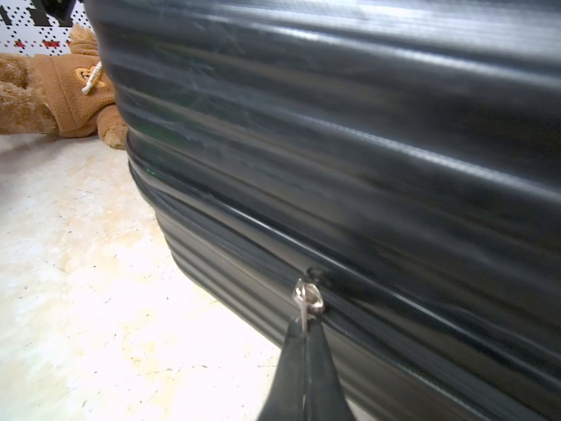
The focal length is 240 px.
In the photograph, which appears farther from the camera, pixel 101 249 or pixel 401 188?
pixel 101 249

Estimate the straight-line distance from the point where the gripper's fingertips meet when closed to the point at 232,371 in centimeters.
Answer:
11.4

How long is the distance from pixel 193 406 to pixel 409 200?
0.613 feet

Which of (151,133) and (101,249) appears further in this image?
(101,249)

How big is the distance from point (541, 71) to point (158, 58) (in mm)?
108

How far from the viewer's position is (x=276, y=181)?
0.084m

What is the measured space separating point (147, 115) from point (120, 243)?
20.2cm

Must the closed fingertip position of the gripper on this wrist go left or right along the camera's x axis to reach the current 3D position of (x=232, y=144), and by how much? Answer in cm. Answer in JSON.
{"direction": "left", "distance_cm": 2.5}

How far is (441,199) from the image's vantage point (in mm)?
57

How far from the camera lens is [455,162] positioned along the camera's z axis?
0.052 meters

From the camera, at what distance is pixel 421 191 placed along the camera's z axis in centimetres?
5.8

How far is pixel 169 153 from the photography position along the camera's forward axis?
11.7 cm

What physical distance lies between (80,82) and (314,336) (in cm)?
48.7

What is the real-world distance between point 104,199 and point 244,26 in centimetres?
32.6

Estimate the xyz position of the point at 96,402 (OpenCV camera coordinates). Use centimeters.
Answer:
(-12.0, 11.7, 16.7)

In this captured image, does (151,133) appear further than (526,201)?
Yes

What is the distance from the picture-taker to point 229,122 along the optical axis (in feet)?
0.270

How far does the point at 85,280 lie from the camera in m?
0.231

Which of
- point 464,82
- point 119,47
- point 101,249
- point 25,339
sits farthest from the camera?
point 101,249

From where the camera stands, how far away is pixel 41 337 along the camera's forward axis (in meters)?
0.196

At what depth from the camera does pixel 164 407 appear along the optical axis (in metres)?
0.165

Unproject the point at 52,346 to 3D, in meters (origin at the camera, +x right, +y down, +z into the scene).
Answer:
(-0.168, 0.094, 0.191)

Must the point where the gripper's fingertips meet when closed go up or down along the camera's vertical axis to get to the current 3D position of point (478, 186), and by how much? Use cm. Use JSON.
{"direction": "up", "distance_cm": 5.5}

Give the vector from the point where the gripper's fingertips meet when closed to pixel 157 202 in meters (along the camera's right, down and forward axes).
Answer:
(-0.084, -0.055, 0.058)

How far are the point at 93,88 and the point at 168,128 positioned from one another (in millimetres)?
396

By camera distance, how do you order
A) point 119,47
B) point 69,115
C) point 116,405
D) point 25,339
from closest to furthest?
point 119,47 → point 116,405 → point 25,339 → point 69,115

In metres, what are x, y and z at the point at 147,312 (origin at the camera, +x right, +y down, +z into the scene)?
(-0.111, 0.081, 0.211)
